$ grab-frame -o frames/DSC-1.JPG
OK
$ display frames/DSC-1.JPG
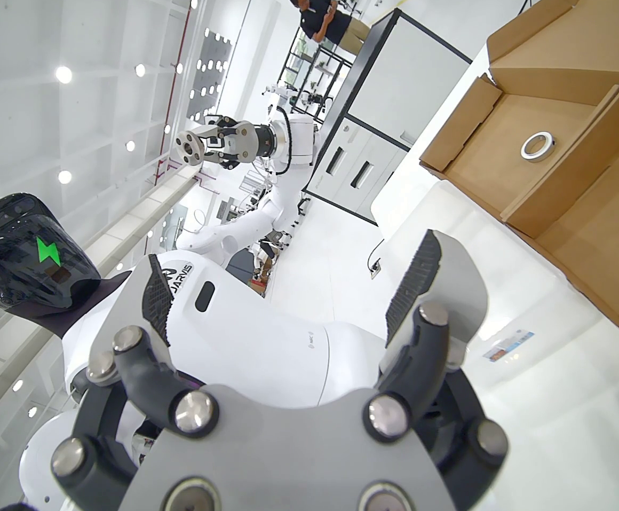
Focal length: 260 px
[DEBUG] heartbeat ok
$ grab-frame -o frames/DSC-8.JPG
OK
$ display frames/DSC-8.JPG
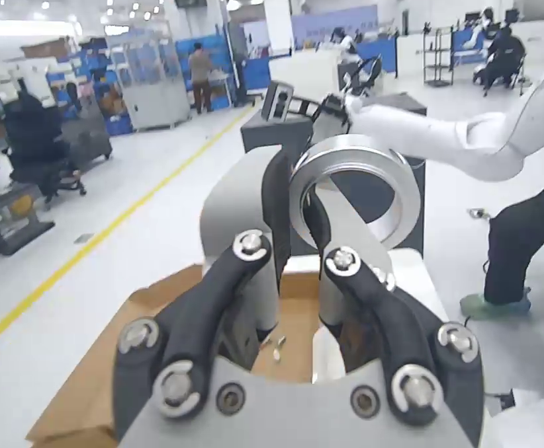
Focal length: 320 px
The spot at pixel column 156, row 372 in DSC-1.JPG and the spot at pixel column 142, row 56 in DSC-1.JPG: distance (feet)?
Approx. 22.8 ft.
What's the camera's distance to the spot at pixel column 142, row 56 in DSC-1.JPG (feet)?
Approx. 15.1 ft.
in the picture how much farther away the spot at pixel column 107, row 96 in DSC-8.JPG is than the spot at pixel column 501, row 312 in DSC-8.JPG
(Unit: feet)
Approx. 14.8 ft.
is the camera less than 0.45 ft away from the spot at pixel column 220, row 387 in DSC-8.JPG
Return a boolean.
True
